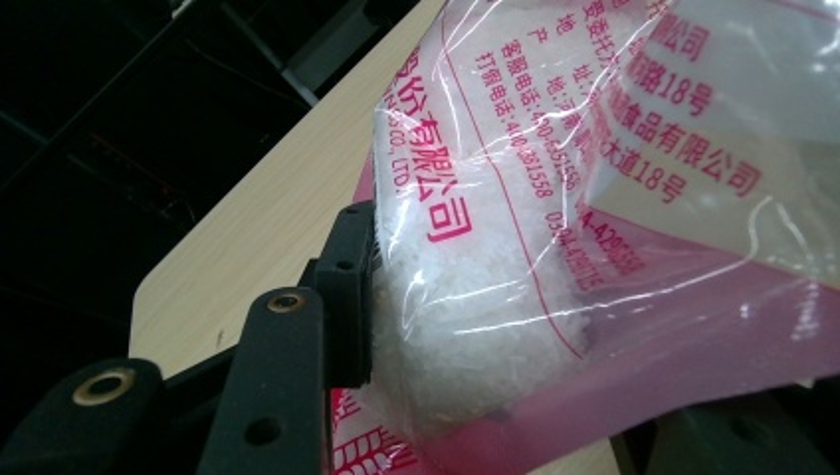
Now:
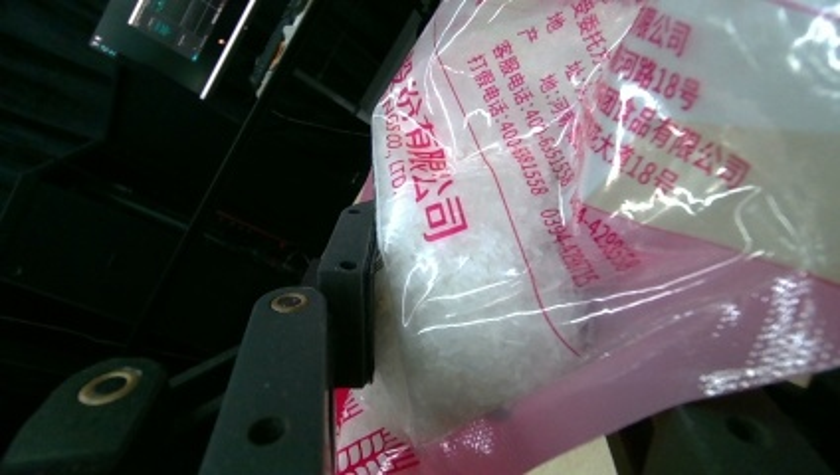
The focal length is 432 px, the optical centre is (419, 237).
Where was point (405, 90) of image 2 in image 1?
moved
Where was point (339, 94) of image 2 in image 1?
[267, 45]
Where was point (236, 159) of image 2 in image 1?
[131, 79]
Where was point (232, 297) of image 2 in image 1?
[90, 235]
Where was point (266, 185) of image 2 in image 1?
[160, 119]
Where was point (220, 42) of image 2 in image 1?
out of view
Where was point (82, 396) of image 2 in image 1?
on the gripper
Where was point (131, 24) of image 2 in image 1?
out of view
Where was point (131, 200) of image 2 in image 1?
out of view
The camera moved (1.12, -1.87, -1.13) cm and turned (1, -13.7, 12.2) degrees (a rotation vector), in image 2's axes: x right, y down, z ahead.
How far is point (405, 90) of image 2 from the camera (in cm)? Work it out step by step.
Same point in image 1: it moved, so can't triangulate
Estimated depth ≈ 10.5 cm
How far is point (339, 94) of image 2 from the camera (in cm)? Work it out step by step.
Same point in image 1: (267, 45)
Lens distortion: small
Corrected for the turn = (267, 45) rotated by (-1, 13.7, -12.2) degrees = (343, 89)
Disparity in y = 89 − 94 = -5 px, too small to triangulate
Estimated depth ≈ 164.0 cm
